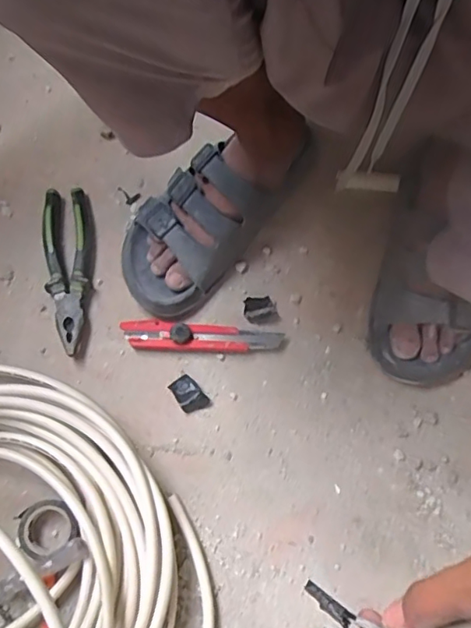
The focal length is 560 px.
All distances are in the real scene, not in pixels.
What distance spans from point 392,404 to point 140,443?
259mm

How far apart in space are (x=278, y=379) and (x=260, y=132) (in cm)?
26.2

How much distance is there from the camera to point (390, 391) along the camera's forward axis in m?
0.577

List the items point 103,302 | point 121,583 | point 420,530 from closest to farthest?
1. point 121,583
2. point 420,530
3. point 103,302

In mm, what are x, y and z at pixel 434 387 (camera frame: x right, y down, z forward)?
(203, 76, 581)

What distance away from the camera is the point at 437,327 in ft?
1.853

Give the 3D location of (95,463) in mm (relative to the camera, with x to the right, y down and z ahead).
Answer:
(-132, 141, 511)

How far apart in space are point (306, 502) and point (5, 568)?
0.293 m

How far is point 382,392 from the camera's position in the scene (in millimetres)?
577

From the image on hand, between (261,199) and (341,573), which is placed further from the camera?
(261,199)

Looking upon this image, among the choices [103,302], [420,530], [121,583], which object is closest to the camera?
[121,583]

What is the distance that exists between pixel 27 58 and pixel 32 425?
444 millimetres

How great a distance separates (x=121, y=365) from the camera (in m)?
0.578

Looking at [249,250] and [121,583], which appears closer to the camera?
[121,583]

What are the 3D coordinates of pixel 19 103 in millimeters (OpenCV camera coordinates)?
(-258, -251, 661)

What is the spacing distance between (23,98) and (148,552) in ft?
1.747

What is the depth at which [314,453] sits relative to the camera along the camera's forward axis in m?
0.554

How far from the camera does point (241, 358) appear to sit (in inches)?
23.00

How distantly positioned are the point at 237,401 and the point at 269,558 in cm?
15.2

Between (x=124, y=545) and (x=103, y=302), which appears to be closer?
(x=124, y=545)

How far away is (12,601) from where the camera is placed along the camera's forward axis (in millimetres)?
492

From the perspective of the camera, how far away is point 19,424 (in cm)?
51.3

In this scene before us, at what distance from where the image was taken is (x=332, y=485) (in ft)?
1.783
